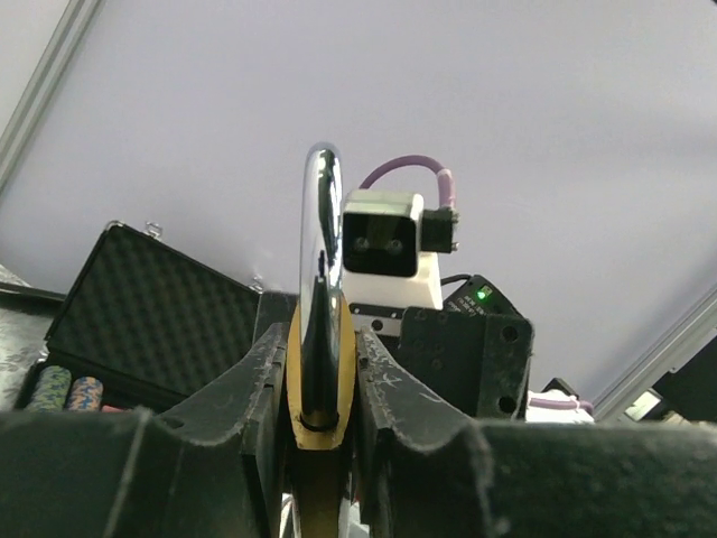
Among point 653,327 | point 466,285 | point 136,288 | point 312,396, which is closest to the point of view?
point 312,396

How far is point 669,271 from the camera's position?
30.32 inches

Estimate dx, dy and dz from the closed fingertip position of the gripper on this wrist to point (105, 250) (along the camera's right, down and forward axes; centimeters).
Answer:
(-34.1, -4.6, 49.9)

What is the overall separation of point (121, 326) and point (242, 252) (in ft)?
0.722

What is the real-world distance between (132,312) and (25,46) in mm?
415

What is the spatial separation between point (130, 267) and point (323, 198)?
0.652 m

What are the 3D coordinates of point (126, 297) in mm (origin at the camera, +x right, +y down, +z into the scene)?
(-337, 41, 675)

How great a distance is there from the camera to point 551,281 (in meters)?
0.779

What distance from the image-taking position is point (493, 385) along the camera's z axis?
21.2 centimetres

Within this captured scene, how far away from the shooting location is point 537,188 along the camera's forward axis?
74.7cm

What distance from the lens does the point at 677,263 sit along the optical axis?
2.516 ft

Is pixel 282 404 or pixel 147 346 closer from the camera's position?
pixel 282 404

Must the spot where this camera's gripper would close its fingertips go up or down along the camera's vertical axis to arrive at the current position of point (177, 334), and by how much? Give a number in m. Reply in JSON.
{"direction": "down", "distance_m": 0.080}

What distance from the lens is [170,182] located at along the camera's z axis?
0.769 meters

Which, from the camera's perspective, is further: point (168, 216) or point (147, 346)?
point (168, 216)

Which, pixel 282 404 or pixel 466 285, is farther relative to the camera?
pixel 466 285

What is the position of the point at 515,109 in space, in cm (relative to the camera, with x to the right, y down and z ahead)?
(22.9, -23.4, 72.3)

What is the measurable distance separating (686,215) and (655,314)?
15.8 centimetres

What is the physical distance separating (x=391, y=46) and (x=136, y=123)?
0.417 meters

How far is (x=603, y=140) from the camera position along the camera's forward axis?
0.728 metres

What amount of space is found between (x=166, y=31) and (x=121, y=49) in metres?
0.078

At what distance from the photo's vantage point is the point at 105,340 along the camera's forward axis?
67.1 cm

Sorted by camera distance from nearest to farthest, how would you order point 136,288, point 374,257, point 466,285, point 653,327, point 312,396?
point 312,396
point 374,257
point 466,285
point 136,288
point 653,327

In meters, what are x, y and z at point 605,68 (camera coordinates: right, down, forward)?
(0.350, -0.284, 0.706)

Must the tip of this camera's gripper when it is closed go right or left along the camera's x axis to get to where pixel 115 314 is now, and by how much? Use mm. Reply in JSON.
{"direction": "left", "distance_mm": 339}

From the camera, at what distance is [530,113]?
0.724m

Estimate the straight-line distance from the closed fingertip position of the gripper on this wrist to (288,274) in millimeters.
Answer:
658
